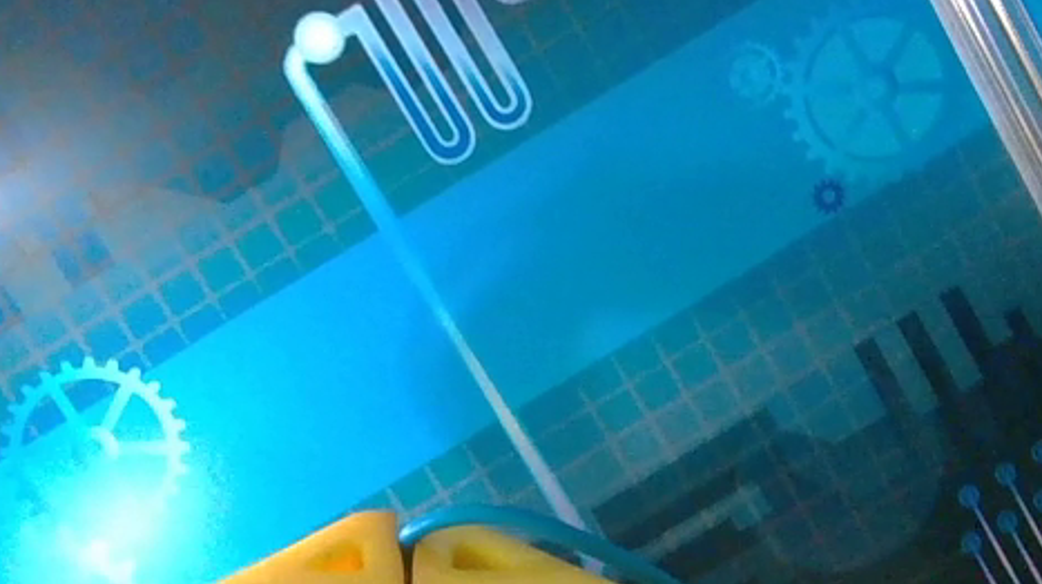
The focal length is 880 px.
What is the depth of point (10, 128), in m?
0.700
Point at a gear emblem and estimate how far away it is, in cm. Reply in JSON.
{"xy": [869, 76], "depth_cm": 71.7}
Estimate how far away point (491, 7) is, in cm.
70.3
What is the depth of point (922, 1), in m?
0.712
